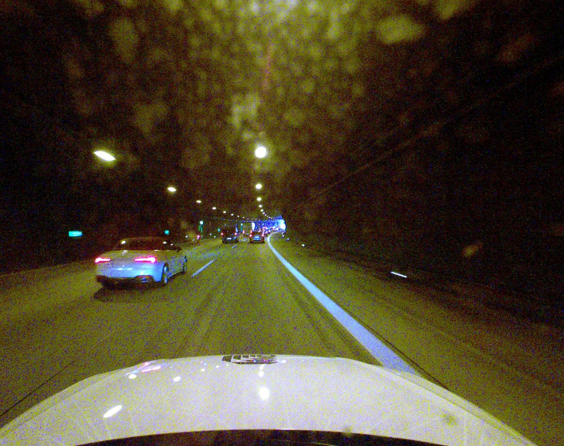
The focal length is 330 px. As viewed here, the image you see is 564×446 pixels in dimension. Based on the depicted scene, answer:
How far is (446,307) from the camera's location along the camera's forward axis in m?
6.67

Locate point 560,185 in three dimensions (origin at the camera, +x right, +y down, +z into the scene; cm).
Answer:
(463, -61, 616)

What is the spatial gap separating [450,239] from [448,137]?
2.64m

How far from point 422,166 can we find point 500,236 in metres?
3.60

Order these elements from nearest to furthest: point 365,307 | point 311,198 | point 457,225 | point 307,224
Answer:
point 365,307, point 457,225, point 311,198, point 307,224

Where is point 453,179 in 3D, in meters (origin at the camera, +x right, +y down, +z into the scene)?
(4.33, -1.08, 9.09)

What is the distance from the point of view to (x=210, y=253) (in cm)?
2192

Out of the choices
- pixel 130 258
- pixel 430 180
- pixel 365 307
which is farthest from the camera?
pixel 430 180

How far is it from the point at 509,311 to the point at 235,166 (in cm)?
1489

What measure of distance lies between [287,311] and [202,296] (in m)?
2.44

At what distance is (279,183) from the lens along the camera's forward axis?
26.7m

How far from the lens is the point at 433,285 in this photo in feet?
28.3

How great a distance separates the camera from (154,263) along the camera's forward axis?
7996 mm

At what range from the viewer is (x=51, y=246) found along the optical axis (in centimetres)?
1638

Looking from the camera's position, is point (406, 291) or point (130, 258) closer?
point (130, 258)

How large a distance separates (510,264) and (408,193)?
4.59 meters

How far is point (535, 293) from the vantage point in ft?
22.2

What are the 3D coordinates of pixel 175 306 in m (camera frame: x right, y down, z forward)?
(-2.18, 1.67, 6.47)

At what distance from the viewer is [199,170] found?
18.9m

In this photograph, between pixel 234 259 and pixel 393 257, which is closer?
pixel 393 257

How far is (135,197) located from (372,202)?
2121cm

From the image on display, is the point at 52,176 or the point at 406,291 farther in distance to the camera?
the point at 52,176

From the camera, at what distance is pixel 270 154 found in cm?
1606
